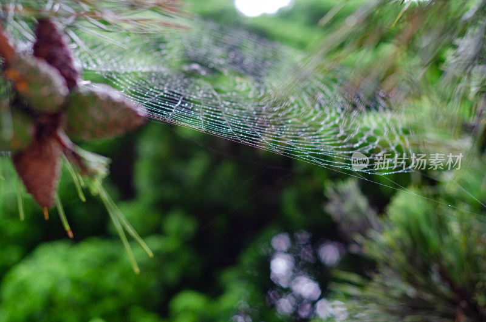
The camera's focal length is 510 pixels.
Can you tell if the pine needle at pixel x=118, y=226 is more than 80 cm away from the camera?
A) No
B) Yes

A)

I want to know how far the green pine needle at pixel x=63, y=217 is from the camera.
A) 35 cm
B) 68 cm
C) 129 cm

A)

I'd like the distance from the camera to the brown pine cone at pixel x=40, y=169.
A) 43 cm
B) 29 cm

B)

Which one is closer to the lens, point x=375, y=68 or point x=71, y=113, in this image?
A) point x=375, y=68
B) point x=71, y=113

B)

